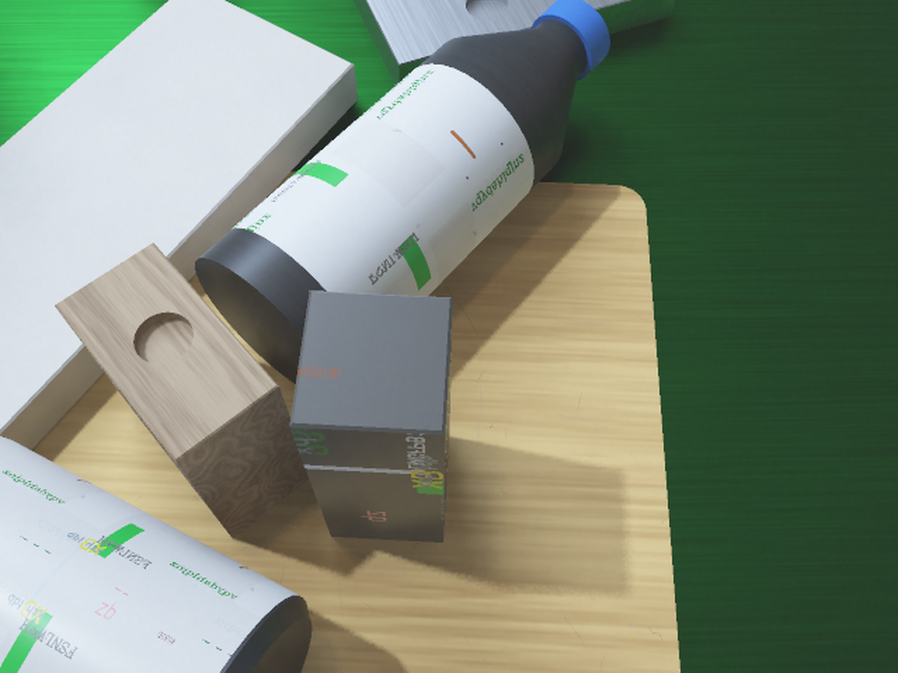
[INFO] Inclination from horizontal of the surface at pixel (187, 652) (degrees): 17
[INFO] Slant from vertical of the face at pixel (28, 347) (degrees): 90
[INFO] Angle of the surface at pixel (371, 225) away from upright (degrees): 64
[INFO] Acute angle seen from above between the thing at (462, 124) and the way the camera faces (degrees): 38
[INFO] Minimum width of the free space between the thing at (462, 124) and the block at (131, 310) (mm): 11
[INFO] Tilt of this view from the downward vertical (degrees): 28
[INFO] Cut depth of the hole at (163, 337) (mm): 4
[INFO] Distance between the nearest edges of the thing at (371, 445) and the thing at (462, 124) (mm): 3
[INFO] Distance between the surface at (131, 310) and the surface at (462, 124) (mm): 124
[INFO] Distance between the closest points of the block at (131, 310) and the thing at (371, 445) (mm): 9
